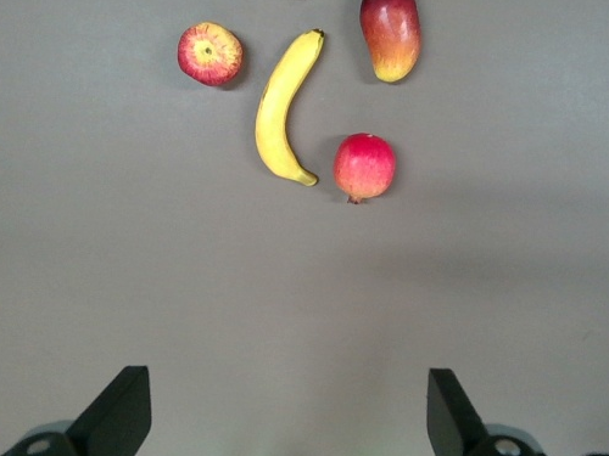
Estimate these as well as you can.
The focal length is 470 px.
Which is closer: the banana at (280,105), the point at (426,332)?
the banana at (280,105)
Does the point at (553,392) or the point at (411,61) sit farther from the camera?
the point at (553,392)
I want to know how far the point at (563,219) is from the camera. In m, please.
about 0.617 m
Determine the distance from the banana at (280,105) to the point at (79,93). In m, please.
about 0.271 m
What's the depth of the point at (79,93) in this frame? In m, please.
about 0.618 m
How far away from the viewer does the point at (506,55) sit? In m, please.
about 0.574 m
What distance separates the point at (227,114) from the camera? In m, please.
about 0.614 m
